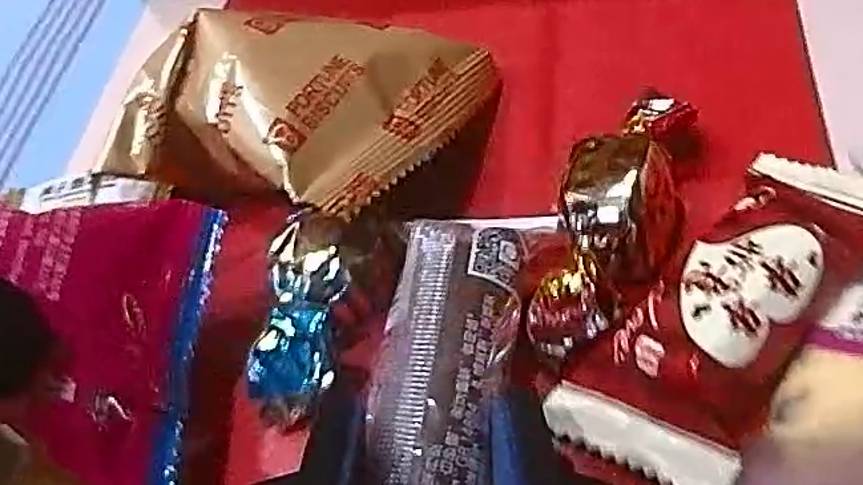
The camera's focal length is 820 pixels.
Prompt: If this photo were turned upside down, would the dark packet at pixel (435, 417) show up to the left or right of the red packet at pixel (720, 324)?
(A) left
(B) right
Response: B

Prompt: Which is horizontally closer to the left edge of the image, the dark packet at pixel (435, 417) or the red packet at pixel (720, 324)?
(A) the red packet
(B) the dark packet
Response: B

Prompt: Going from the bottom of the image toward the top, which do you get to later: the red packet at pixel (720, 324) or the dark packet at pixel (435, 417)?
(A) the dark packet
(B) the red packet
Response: B

